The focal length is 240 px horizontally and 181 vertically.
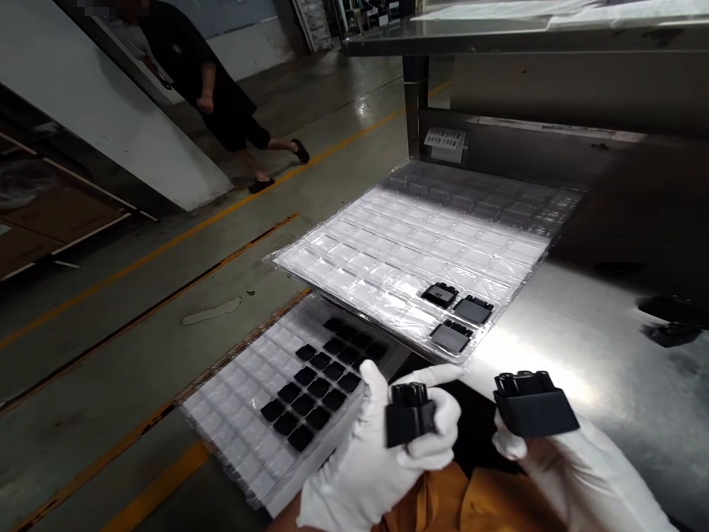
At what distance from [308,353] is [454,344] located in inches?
22.40

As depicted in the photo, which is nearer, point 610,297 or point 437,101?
point 610,297

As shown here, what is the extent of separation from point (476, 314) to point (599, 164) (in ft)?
1.62

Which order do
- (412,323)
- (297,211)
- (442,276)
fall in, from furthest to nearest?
(297,211) → (442,276) → (412,323)

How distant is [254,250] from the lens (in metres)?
1.84

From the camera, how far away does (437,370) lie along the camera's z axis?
224mm

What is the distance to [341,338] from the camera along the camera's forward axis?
780mm

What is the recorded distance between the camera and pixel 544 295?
0.44m

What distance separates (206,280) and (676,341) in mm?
2168

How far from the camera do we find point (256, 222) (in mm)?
2026

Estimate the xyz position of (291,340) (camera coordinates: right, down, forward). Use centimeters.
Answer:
(-20.5, 33.0, 83.3)

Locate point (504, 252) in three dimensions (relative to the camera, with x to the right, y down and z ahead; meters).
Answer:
(0.288, -0.033, 0.440)

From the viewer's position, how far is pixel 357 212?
597mm

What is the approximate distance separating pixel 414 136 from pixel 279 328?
0.89m

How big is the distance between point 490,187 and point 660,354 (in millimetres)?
518

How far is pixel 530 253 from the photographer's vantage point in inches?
16.73

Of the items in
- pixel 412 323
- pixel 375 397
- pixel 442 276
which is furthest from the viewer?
pixel 442 276

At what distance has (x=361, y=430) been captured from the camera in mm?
180

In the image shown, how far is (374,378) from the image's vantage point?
19.4 cm

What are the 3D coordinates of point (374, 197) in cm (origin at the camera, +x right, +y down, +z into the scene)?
(5.3, -23.4, 62.0)

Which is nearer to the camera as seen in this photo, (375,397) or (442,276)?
(375,397)

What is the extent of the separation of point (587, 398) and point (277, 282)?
4.942ft

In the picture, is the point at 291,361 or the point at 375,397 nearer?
the point at 375,397
